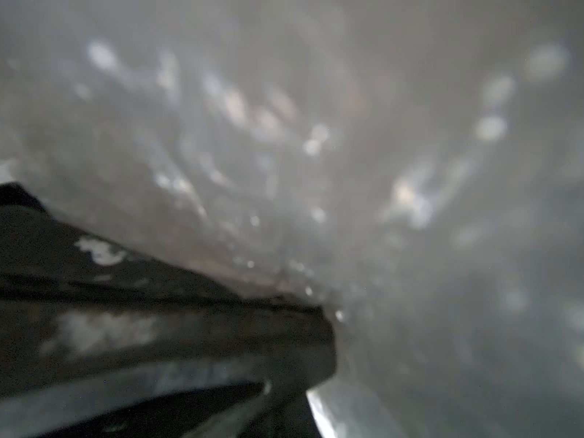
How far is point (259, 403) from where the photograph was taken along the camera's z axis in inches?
2.16

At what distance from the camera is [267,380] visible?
0.176ft

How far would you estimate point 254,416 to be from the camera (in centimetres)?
5.5

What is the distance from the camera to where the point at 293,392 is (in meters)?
0.059

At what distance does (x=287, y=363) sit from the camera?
0.179ft
